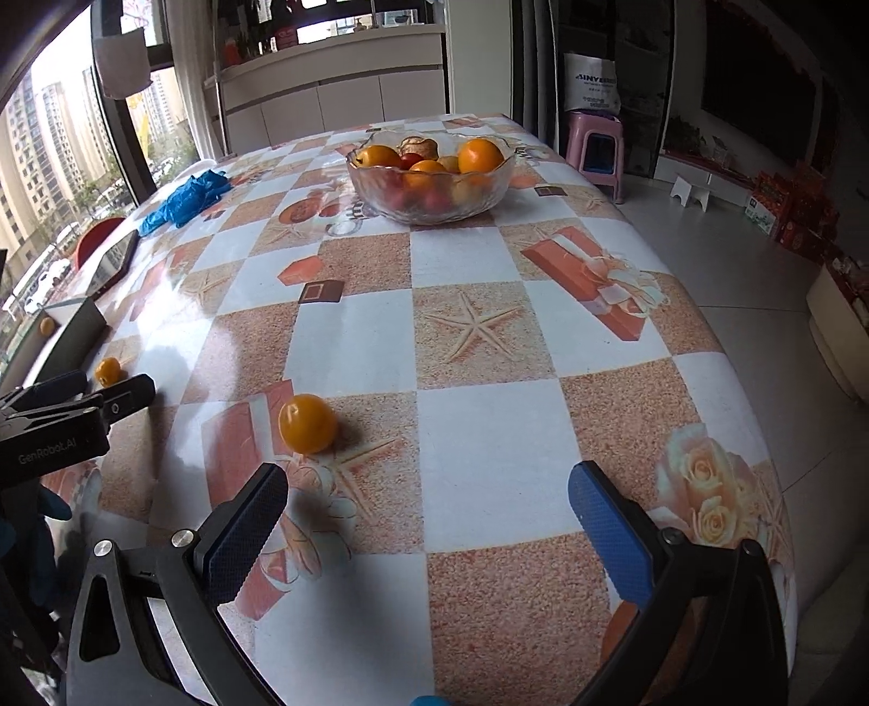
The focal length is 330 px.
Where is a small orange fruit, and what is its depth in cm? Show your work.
Position in the image: (306, 420)
Opposite edges: (288, 401), (326, 447)
Span in pixels = sqrt((326 - 288)**2 + (447 - 401)**2) = 60 px
True span ~ 2.2 cm
Depth = focal length * true span / span in pixels = 330 * 2.2 / 60 = 12.1 cm
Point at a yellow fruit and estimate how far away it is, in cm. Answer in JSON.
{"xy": [375, 155], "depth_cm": 20.0}
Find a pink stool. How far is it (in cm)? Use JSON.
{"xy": [596, 143], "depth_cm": 118.4}
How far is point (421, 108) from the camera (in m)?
1.176
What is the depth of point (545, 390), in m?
0.135
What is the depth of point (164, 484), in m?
0.115
